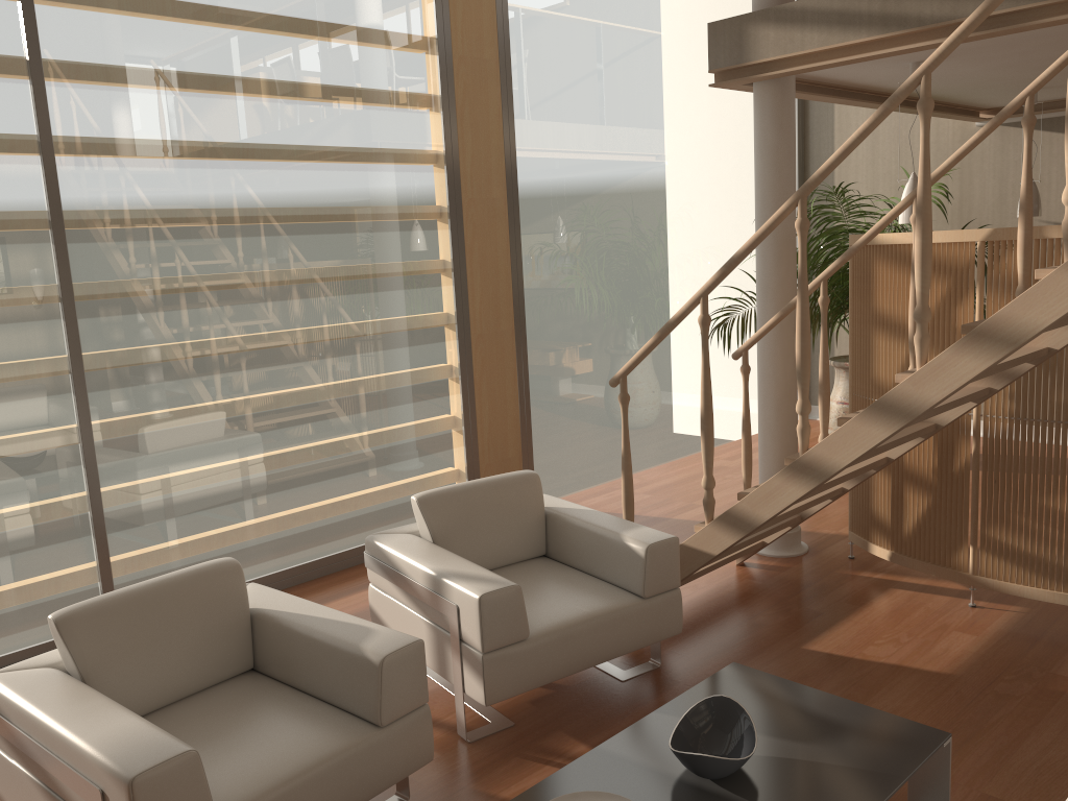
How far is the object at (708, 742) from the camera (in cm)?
242.1
